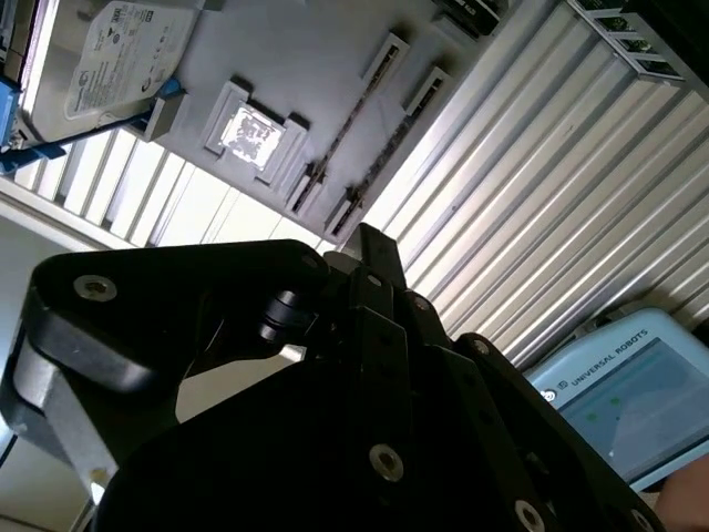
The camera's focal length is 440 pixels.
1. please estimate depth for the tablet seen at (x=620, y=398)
0.413 m
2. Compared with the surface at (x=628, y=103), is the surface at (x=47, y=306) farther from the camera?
no
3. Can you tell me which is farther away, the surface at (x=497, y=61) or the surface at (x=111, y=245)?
the surface at (x=111, y=245)
